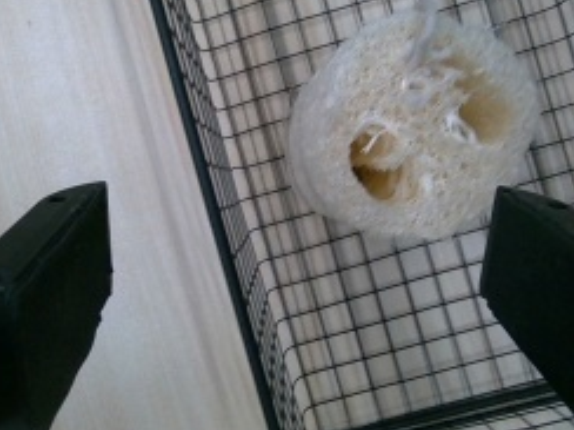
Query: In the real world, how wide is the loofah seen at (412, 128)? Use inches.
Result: 2.4in
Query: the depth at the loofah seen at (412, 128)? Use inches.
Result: 5.3in
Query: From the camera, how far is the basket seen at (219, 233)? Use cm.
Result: 13.8cm
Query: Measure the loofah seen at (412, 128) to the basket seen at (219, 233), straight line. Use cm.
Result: 5.8cm
